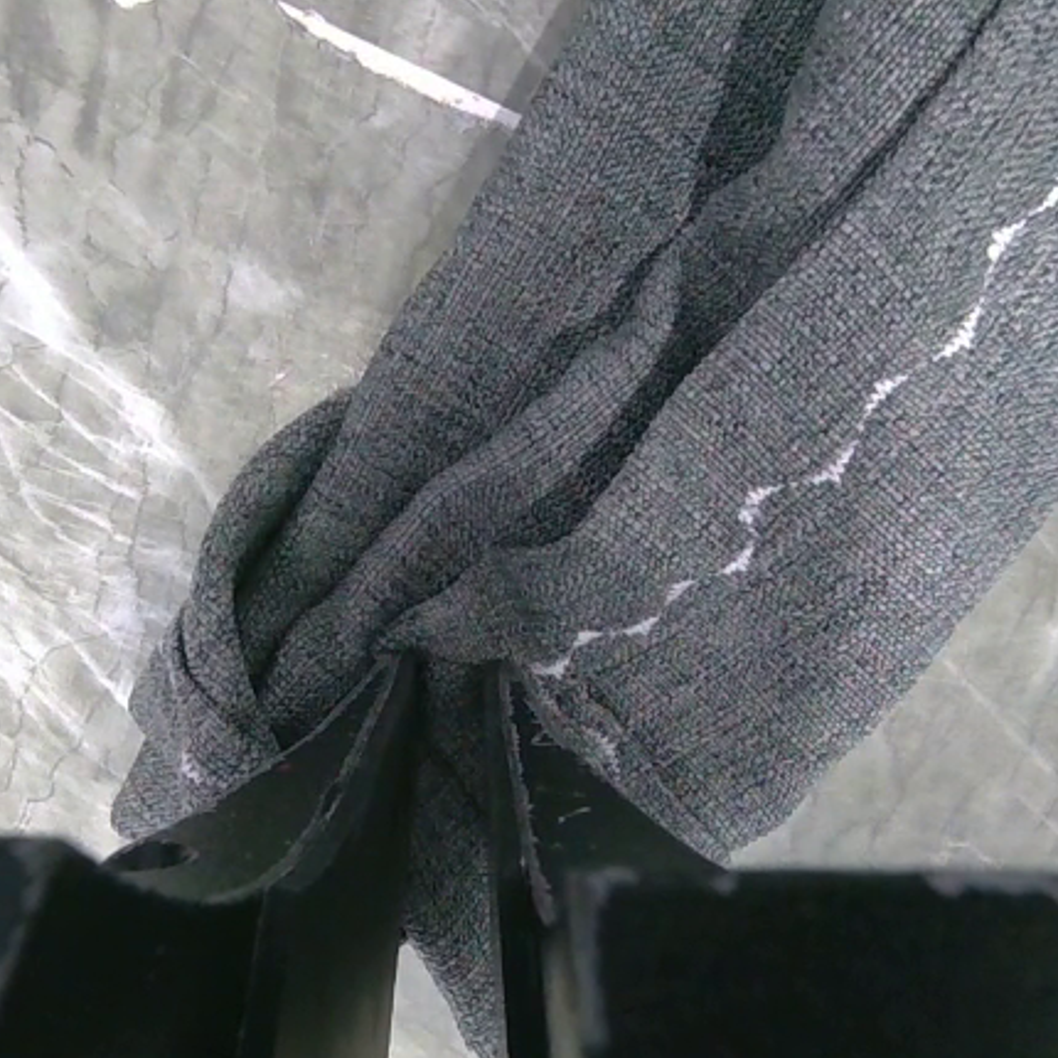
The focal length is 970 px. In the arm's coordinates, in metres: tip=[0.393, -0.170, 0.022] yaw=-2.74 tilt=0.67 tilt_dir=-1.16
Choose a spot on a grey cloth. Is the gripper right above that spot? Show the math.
Grey cloth: pixel (827, 254)
Where the gripper would land: (450, 681)
Error right in the image ≈ 0.048 m
Error up in the image ≈ 0.062 m
Image right, in the arm's axes = (cos(yaw), sin(yaw)) = (cos(-2.74), sin(-2.74)) = (-0.920, -0.391)
Image up, in the arm's axes = (-sin(yaw), cos(yaw)) = (0.391, -0.920)
Move = error right * image right + error up * image up = 0.048 * (-0.920, -0.391) + 0.062 * (0.391, -0.920) = (-0.020, -0.076) m
Goal = tip + move = (0.393, -0.170) + (-0.020, -0.076) = (0.373, -0.246) m
Distance to move = sqrt((-0.020)^2 + (-0.076)^2) = 0.079 m
Lined up (within 0.02 m)? 0.079 >= 0.02, so no
